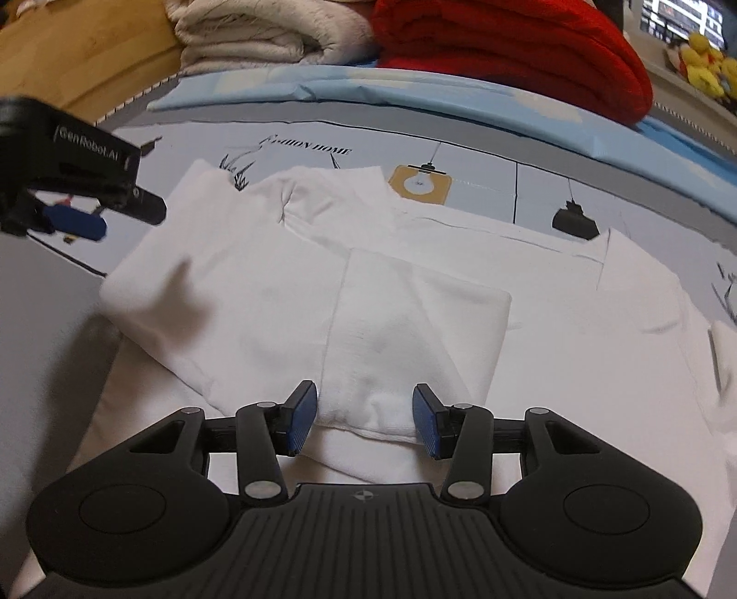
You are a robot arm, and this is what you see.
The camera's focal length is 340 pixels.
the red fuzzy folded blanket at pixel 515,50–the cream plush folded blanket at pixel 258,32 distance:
548 mm
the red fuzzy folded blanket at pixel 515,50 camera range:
449 mm
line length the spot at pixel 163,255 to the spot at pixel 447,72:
593 mm
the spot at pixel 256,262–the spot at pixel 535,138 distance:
419 mm
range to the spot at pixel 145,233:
302 mm
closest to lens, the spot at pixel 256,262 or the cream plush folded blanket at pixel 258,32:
the spot at pixel 256,262
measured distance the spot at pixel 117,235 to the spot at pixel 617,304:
496 mm
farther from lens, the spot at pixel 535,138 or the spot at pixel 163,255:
the spot at pixel 535,138
